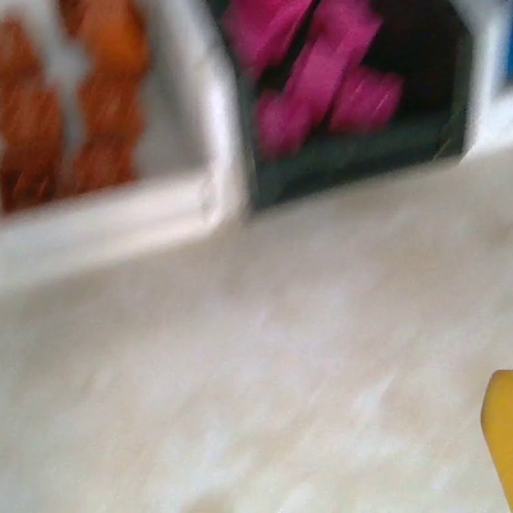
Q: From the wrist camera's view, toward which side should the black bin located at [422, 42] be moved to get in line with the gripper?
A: left
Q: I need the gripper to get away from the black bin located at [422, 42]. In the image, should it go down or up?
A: down
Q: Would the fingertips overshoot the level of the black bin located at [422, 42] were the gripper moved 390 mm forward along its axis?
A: Yes.
